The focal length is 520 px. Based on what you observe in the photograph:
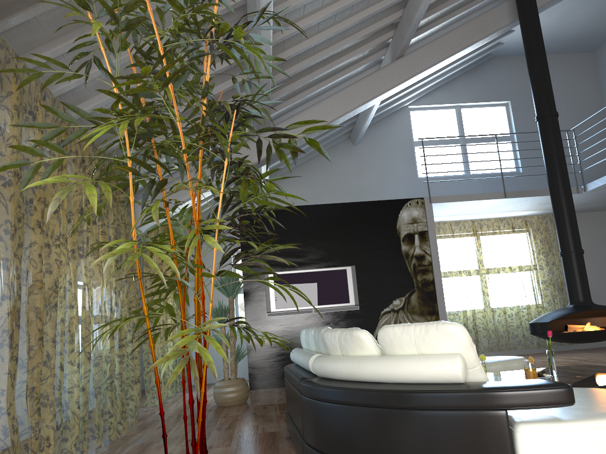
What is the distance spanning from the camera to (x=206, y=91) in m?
2.12

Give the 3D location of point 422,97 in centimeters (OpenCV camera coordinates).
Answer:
(232, -253, 1021)

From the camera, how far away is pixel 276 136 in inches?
78.8

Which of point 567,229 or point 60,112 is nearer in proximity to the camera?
point 60,112

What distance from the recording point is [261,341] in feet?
7.76

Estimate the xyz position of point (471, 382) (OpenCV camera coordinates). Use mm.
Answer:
(715, 662, 2228)

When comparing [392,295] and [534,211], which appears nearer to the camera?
[392,295]

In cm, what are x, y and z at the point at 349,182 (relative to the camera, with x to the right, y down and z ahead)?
(87, -83, 978)

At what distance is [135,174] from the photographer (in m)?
1.98

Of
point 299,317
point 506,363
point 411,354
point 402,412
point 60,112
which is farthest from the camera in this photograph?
point 299,317

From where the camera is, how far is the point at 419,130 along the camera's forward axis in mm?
10215

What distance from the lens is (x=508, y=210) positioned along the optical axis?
9.09 metres

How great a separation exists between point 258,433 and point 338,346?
5.97 ft

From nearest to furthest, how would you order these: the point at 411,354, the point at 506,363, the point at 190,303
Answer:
the point at 411,354 < the point at 506,363 < the point at 190,303

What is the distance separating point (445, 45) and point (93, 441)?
21.9 ft

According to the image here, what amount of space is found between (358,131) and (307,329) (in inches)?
234

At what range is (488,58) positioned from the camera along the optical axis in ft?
34.1

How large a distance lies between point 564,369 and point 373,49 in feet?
14.6

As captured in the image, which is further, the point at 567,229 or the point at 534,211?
the point at 534,211

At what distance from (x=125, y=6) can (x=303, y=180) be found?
7.97 metres

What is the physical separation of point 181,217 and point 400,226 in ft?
19.5

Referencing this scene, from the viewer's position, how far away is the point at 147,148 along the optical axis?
1962 millimetres

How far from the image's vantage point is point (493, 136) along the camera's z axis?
10.3m
